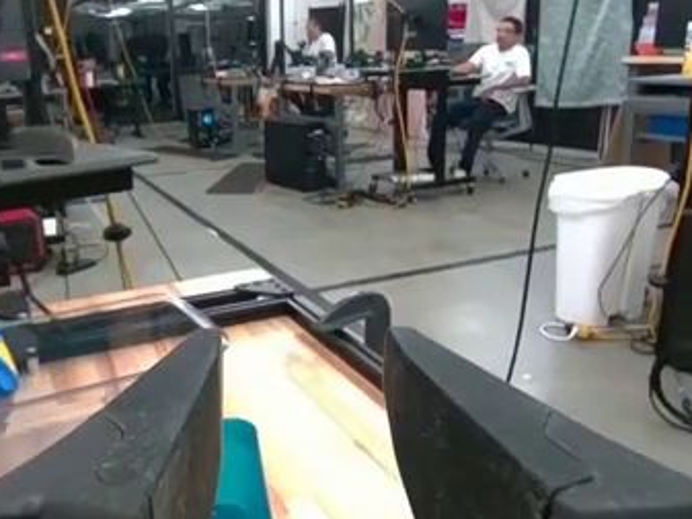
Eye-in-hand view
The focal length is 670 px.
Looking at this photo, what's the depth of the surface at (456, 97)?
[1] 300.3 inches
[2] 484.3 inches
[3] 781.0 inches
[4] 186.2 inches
4
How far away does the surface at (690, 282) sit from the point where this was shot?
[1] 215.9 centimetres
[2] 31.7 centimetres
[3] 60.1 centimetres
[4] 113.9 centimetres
1
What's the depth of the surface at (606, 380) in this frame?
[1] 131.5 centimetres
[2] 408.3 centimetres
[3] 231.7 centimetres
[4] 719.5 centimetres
3
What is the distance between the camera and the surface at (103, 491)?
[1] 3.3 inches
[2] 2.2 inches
2
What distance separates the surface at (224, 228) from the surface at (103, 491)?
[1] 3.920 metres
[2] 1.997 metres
1
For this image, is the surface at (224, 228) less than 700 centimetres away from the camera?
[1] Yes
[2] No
1
